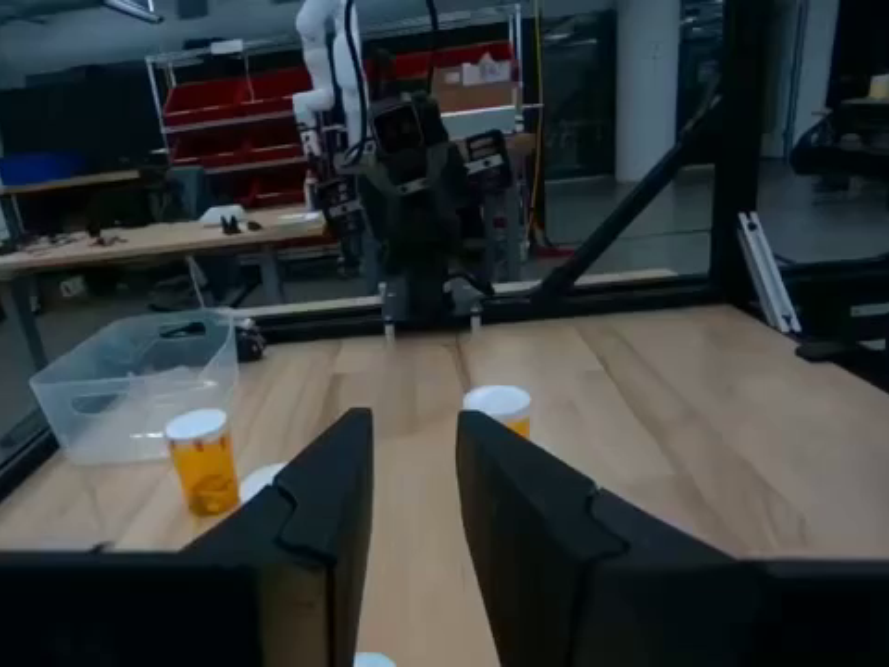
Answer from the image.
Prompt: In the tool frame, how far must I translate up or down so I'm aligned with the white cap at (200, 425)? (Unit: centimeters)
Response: 15 centimeters down

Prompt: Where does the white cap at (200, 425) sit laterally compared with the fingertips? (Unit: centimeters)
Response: 13 centimeters left

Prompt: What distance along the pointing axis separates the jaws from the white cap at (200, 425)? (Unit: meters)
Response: around 0.28 meters

